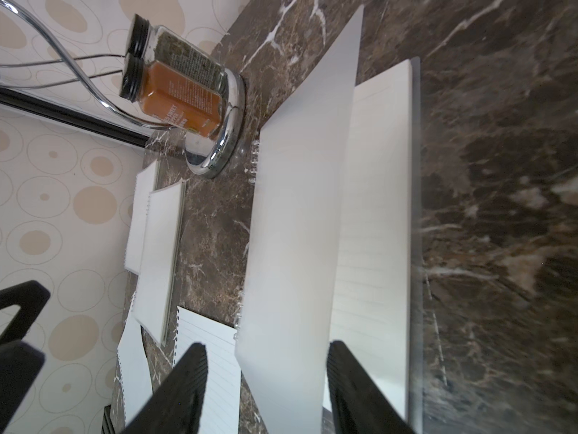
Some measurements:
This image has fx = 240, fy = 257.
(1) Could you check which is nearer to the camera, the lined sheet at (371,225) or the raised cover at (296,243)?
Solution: the lined sheet
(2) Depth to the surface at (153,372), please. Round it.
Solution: ~40 cm
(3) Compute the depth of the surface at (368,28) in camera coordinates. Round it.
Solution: ~19 cm
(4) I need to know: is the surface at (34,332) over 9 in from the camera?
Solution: yes
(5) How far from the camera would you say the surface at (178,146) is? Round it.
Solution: ~47 cm
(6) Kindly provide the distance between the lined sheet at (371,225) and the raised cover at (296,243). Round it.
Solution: ~6 cm
